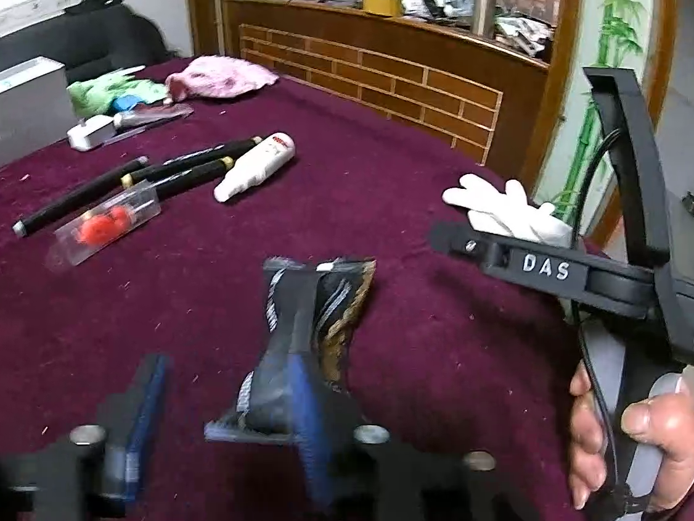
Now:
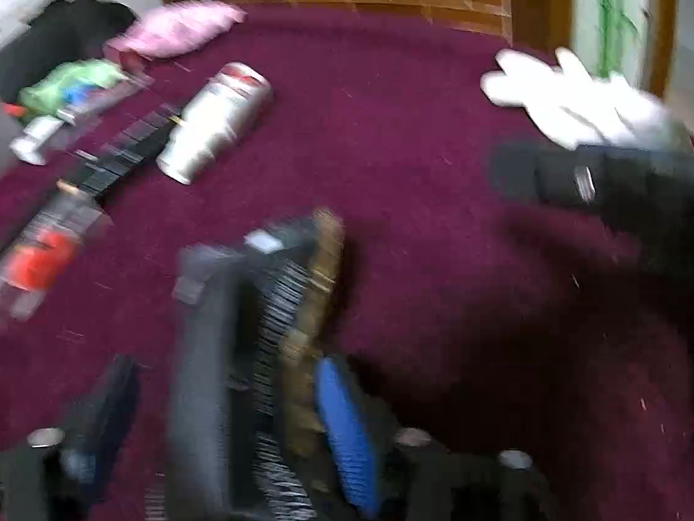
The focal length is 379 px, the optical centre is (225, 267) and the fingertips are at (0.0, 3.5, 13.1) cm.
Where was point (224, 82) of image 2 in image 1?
[265, 138]
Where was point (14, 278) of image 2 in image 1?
[79, 231]
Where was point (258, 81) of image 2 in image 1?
[287, 144]
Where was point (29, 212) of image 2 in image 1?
[85, 186]
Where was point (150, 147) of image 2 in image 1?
[198, 168]
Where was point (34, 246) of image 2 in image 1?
[102, 213]
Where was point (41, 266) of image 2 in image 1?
[103, 229]
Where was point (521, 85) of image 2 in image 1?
[472, 197]
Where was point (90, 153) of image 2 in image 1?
[142, 155]
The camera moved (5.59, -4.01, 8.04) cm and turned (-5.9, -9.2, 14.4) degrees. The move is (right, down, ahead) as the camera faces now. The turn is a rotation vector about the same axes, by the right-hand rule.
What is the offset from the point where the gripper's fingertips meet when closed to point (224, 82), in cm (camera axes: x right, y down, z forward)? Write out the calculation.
In image 1: (265, 138)
Lens distortion: large, but it has little effect on this depth
Corrected for the turn = (265, 138) rotated by (5.9, 9.2, -14.4) degrees = (289, 75)
Shift in x = 289 - 224 = 65 px
Pixels from centre = 289 - 225 = 64 px
Depth = (focal length · move right - pixels from centre · move ahead) / shift = (379 · 5.59 - 64 · 8.04) / 65 = (2118.61 - 514.56) / 65 = 1604.05 / 65 = 24.7 cm
Right of the camera ≈ -0.1 cm
Down from the camera ≈ -13.2 cm
Offset = (right, down, depth) - fingertips = (-0.1, -13.2, 24.7) - (0.0, 3.5, 13.1) = (-0.1, -16.7, 11.6) cm
Would closing now pinch that exact spot? no
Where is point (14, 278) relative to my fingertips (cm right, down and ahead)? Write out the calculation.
In image 1: (79, 231)
Lens distortion: too large to triangulate
Depth ≈ 21.0 cm
Right of the camera ≈ -13.2 cm
Down from the camera ≈ 0.6 cm
Offset = (right, down, depth) - fingertips = (-13.2, 0.6, 21.0) - (0.0, 3.5, 13.1) = (-13.2, -2.9, 7.9) cm
Would closing now pinch that exact spot? no
